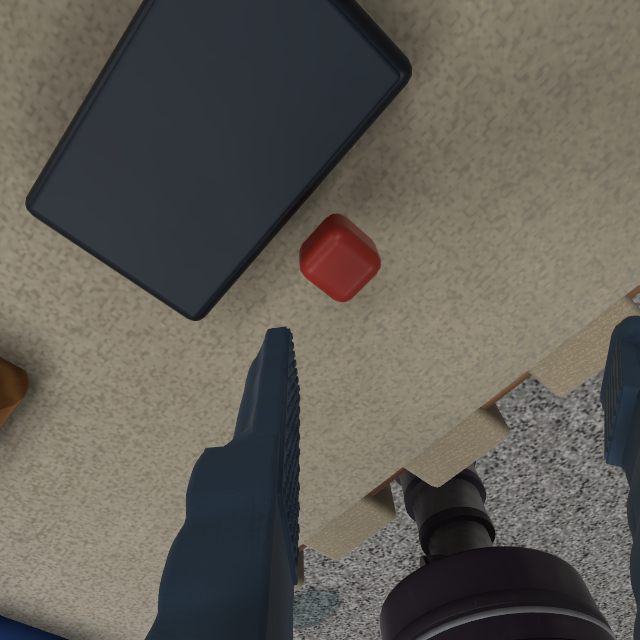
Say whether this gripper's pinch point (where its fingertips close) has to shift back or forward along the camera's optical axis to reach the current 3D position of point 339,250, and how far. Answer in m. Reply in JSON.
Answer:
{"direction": "forward", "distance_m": 0.029}

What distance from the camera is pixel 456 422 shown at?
1.281 ft

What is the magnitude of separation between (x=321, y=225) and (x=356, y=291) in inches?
1.53

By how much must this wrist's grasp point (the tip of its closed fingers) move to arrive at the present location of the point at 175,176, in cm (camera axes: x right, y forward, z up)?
(-6.0, 2.8, 8.7)

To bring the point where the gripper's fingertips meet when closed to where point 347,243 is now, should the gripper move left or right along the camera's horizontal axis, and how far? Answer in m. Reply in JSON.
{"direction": "right", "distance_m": 0.023}

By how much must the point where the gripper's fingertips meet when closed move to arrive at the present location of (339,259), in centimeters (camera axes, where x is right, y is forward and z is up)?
(1.9, 3.2, 4.8)

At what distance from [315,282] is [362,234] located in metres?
0.04

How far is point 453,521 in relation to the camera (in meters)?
0.75

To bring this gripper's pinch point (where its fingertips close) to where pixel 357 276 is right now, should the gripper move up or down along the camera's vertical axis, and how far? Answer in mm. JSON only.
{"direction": "up", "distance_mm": 40}

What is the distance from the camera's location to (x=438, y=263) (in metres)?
0.32

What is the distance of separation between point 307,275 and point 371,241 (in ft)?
0.13

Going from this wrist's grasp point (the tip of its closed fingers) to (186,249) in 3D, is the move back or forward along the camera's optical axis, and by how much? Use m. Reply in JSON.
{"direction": "forward", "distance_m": 0.046}

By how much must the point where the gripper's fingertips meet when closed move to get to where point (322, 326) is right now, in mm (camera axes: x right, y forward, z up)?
(12, 138, 13)

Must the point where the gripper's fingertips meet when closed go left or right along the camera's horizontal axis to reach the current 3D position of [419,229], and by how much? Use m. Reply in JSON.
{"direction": "right", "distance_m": 0.074}

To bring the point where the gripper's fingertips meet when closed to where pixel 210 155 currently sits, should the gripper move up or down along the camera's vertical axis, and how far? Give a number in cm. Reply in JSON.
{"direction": "up", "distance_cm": 9.6}

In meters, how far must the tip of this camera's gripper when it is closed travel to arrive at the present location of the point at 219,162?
0.10

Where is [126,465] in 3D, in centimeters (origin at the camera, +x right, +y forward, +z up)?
(-16.2, 40.0, -12.2)

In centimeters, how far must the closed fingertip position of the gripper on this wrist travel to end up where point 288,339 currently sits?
2.0

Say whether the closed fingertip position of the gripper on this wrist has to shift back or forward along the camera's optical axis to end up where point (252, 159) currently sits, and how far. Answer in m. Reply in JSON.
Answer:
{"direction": "forward", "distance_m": 0.025}

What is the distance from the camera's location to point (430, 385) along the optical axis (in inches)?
14.59
